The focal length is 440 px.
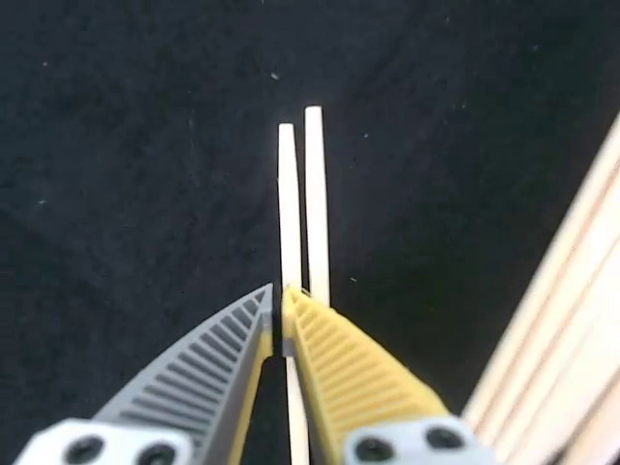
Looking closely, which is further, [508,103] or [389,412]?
[508,103]

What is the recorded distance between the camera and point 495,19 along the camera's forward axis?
12.1cm

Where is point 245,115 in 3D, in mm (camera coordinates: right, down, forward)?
(-15, -30, 120)

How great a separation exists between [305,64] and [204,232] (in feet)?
0.18

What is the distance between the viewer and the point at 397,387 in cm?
9.1

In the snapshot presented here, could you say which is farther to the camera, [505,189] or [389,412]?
[505,189]

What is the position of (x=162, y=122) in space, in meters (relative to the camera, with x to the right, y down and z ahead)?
(-0.037, -0.028, 0.120)

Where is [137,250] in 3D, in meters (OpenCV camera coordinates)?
(-0.047, 0.007, 0.127)

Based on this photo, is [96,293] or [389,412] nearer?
[389,412]

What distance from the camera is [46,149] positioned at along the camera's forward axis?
0.396ft

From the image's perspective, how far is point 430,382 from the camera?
142 millimetres

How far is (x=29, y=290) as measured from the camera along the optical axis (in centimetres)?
12.9

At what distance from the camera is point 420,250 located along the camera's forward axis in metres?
0.13

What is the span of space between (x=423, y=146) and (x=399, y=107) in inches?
0.52

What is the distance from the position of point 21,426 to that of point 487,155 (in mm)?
164

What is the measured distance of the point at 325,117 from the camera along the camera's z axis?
0.12m

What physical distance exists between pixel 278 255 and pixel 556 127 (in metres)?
0.09

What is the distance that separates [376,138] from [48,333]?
11.2 centimetres

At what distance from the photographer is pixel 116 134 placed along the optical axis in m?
0.12

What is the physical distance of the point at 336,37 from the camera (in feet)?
0.38

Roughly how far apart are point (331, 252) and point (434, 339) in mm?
43
